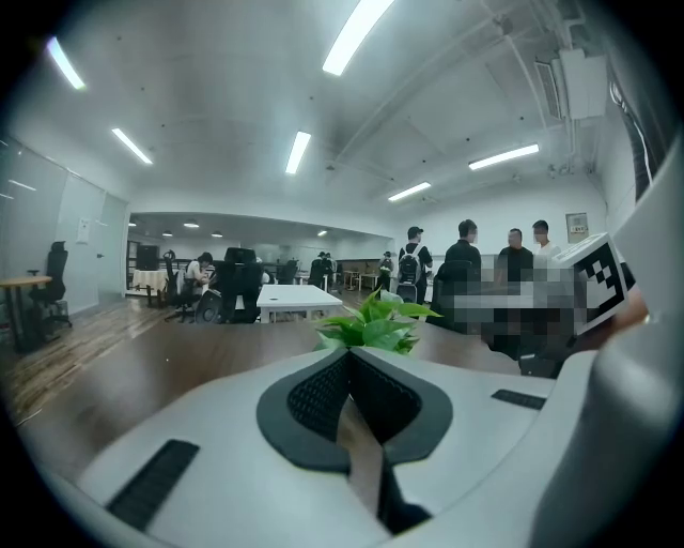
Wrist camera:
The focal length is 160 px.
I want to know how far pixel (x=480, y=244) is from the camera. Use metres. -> From where the picture was taken, pixel (x=480, y=244) is about 3.10 metres away.
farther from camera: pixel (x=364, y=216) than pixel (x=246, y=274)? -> yes
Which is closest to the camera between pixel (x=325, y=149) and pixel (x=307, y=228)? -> In the depth comparison of pixel (x=325, y=149) and pixel (x=307, y=228), the closer one is pixel (x=325, y=149).
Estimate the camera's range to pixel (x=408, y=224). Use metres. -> The depth of pixel (x=408, y=224) is 4.88 metres.
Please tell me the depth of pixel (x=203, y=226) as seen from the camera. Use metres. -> From the lens, pixel (x=203, y=226) is about 3.75 metres away.
